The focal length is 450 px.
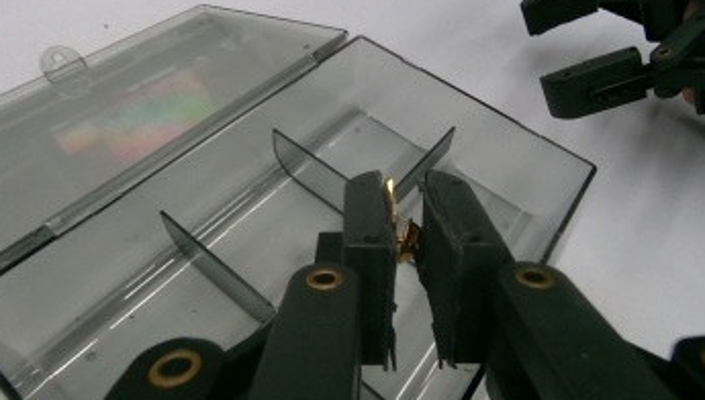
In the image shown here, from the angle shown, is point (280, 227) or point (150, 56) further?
point (150, 56)

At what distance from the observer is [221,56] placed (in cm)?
25.9

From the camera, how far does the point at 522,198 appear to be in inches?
8.48

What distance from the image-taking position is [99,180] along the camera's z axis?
200 mm

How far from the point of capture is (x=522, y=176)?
0.671 ft

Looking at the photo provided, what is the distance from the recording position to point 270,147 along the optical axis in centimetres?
20.7

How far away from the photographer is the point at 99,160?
0.207 meters

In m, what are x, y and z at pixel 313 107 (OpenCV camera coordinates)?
(-0.019, -0.047, 0.221)

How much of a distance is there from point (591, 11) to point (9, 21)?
34.5 centimetres

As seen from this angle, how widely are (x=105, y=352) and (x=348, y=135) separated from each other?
0.143 metres

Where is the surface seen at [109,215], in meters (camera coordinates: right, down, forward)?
(-0.080, 0.005, 0.147)

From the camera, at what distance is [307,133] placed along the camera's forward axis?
8.96 inches

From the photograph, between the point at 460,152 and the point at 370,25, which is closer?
the point at 460,152

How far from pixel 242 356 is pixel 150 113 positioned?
19.8cm

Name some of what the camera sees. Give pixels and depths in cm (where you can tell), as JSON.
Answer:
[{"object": "open clear box", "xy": [526, 150]}, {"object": "divider", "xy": [319, 168], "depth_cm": 19.0}]

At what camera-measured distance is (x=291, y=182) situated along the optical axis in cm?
21.0

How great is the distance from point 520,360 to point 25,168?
22.2 centimetres
